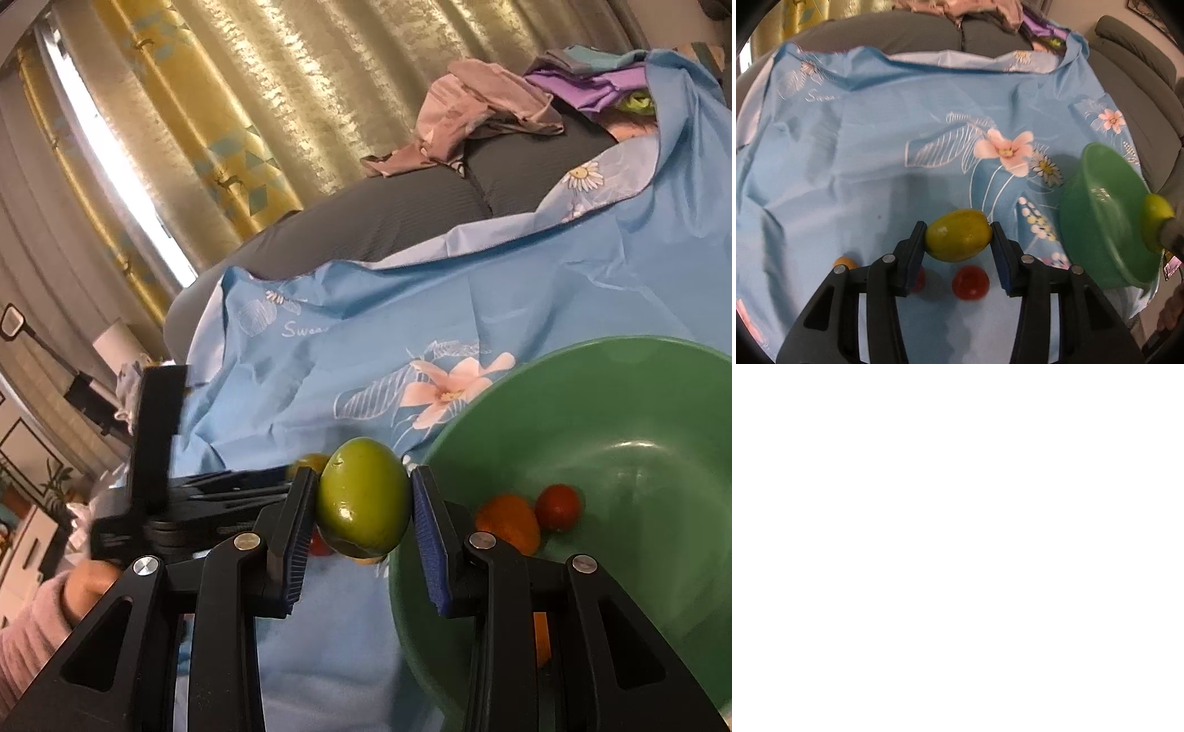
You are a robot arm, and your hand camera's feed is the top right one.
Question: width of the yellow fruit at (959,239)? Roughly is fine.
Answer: 4 centimetres

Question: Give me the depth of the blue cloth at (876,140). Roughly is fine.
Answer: 19 centimetres

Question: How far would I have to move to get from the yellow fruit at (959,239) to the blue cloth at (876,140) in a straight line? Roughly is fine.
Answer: 17 centimetres

